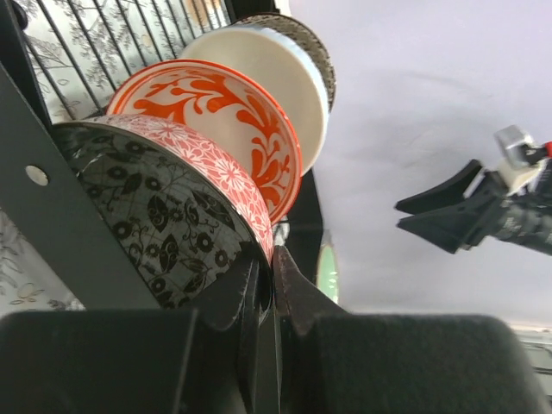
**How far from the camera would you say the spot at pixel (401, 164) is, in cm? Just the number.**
63.4

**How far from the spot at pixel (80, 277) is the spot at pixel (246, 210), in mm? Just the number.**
84

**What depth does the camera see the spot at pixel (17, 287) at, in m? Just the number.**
0.159

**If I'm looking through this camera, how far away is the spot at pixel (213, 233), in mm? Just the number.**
167

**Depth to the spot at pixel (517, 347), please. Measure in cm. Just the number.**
3.2

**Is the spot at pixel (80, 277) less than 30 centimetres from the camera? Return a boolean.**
True

